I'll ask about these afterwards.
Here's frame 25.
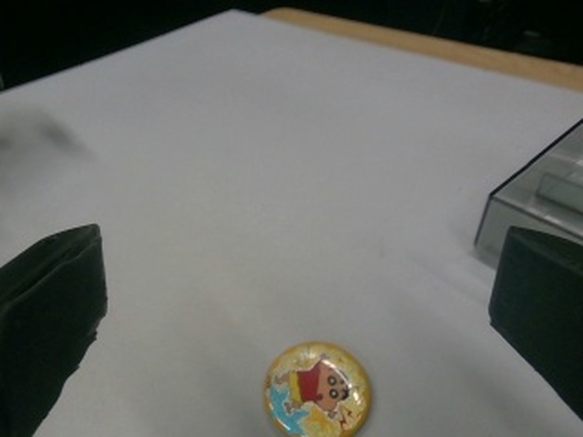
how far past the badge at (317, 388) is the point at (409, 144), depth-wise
13.8 cm.
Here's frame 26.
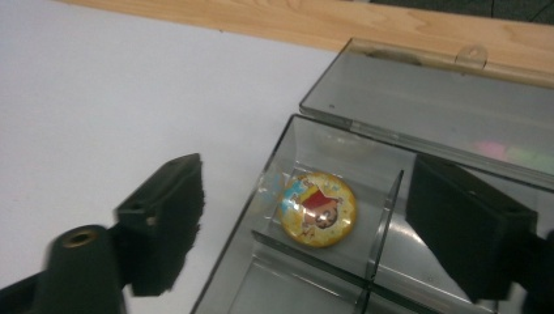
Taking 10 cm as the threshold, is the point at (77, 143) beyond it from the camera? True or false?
True.
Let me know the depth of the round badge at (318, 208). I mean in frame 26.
16.3 cm.
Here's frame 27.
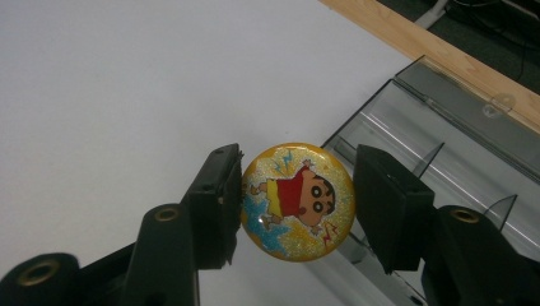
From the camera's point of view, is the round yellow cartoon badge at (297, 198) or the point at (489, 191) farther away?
The point at (489, 191).
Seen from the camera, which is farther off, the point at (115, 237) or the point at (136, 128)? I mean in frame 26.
The point at (136, 128).
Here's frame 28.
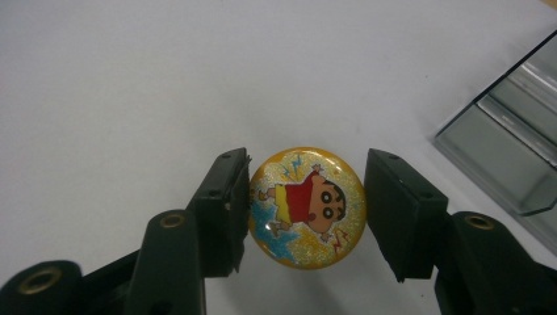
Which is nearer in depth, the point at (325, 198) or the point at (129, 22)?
The point at (325, 198).
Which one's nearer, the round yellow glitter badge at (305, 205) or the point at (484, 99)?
The round yellow glitter badge at (305, 205).
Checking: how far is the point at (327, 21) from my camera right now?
22.8 cm.
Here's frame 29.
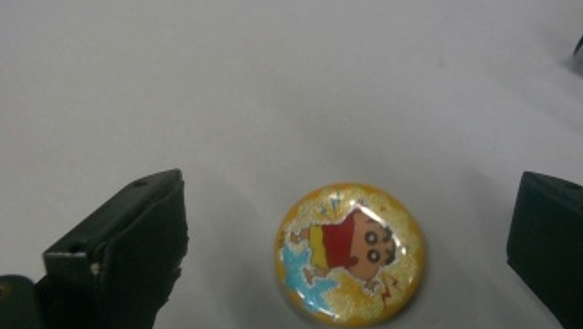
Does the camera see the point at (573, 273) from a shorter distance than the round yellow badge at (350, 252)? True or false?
True.
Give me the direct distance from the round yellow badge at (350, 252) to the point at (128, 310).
6.4 cm.
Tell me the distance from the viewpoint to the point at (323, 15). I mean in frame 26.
28.9 cm.
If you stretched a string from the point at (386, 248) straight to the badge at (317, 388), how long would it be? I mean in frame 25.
9.3 cm.
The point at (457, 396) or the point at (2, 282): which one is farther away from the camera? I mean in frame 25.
The point at (457, 396).
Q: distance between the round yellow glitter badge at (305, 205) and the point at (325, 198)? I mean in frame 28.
0.6 cm.
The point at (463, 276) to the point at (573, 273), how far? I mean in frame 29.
4.3 cm.
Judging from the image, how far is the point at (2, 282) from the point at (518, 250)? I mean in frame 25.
9.5 cm.
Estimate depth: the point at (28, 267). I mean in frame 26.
17.4 cm.
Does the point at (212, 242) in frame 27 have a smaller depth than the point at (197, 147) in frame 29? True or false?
True.
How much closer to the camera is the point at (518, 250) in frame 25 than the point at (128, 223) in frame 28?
6.1 cm.
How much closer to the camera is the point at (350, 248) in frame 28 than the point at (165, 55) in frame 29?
8.7 cm.
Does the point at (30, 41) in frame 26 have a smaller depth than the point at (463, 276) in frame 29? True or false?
False.
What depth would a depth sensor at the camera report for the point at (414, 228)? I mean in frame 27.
6.8 cm.
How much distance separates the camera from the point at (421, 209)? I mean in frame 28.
6.6 cm.
